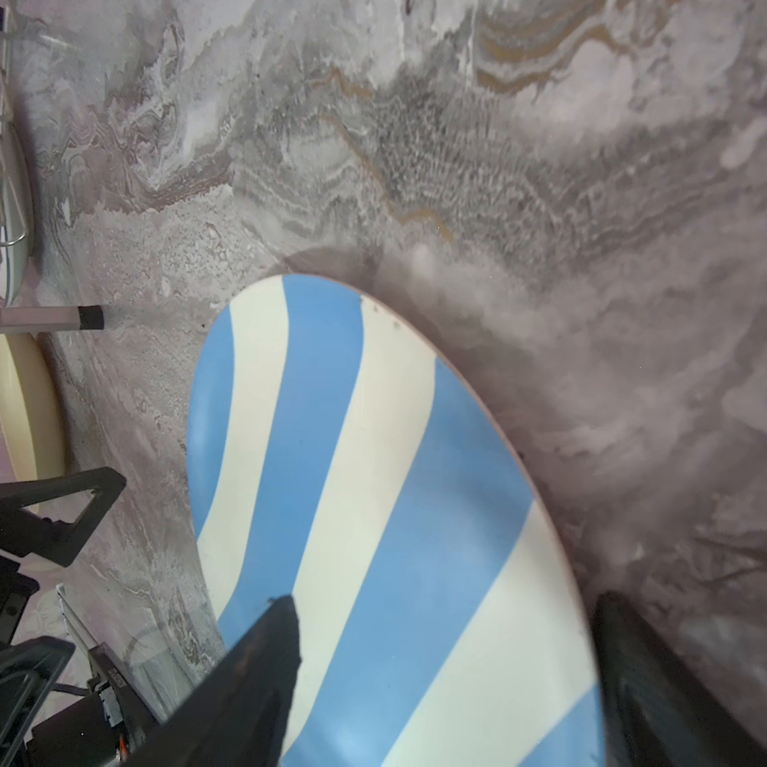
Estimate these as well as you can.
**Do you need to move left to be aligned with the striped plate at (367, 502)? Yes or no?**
Yes

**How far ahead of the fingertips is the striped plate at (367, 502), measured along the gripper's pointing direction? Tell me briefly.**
Still 39 millimetres.

